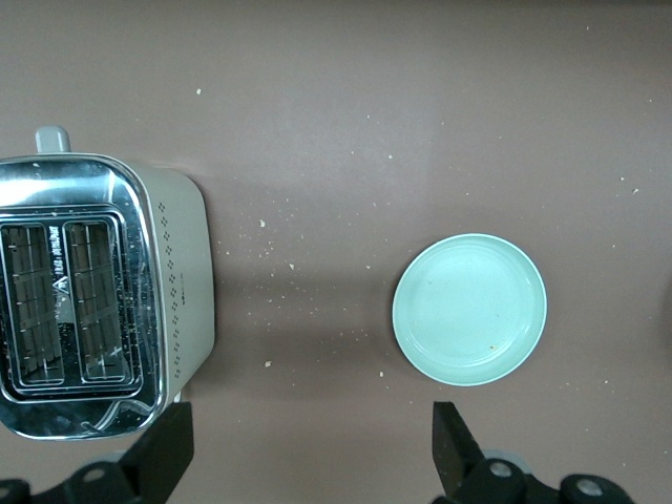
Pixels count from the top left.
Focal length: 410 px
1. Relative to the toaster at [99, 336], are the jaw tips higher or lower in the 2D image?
Lower.
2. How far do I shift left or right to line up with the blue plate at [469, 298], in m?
Right 0.18 m.
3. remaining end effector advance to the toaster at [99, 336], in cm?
20 cm.
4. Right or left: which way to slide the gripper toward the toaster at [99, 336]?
Left.
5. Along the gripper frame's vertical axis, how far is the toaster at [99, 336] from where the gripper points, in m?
Down 0.03 m.
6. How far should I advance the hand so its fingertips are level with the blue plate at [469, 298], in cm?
37 cm.
